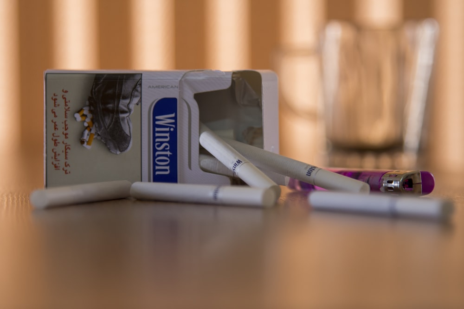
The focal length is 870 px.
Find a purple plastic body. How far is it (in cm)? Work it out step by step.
Position in the image: (368, 179)
Endpoints: (289, 181), (434, 179)
Size in pixels = √((434 - 289)² + (181 - 179)²) = 145 px
Physical size ≈ 5.5 cm
Distance from the camera = focal length · physical size / size in pixels = 870 · 5.5 / 145 = 33.0 cm
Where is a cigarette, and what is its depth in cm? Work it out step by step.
Position in the image: (204, 193)
Endpoints: (130, 190), (275, 197)
Size in pixels = √((275 - 130)² + (197 - 190)²) = 145 px
Physical size ≈ 5.1 cm
Distance from the camera = focal length · physical size / size in pixels = 870 · 5.1 / 145 = 30.6 cm
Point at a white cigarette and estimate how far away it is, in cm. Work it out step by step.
Position in the image: (299, 170)
Endpoints: (226, 141), (368, 192)
Size in pixels = √((368 - 226)² + (192 - 141)²) = 151 px
Physical size ≈ 5.6 cm
Distance from the camera = focal length · physical size / size in pixels = 870 · 5.6 / 151 = 32.3 cm
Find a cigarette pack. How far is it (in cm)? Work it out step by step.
Position in the image: (150, 122)
Endpoints: (44, 135), (278, 107)
Size in pixels = √((278 - 44)² + (135 - 107)²) = 236 px
Physical size ≈ 9.1 cm
Distance from the camera = focal length · physical size / size in pixels = 870 · 9.1 / 236 = 33.5 cm
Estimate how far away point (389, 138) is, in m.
0.463
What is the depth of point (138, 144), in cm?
33.7
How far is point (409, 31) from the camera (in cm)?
46.2
